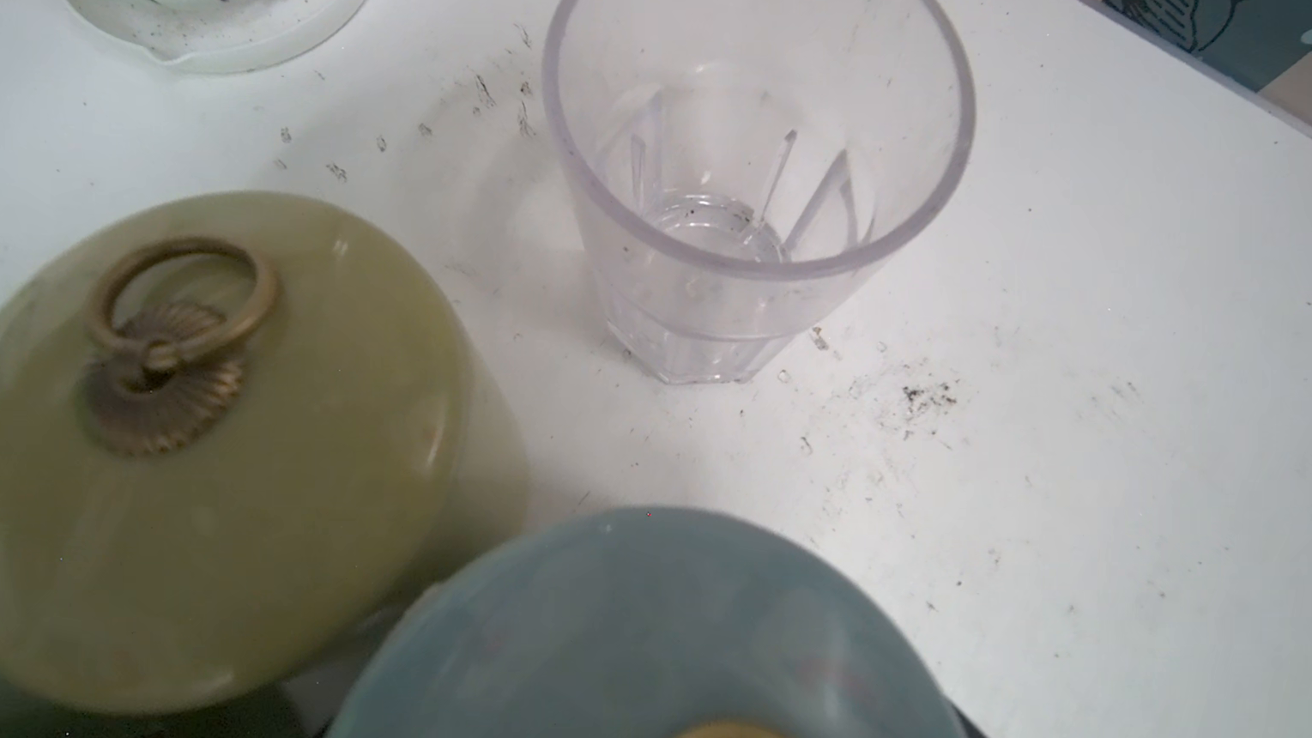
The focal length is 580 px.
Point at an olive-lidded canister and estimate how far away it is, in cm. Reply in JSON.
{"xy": [191, 456], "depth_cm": 8.0}
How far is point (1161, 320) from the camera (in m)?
0.201
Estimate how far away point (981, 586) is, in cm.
17.1
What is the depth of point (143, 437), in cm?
7.9
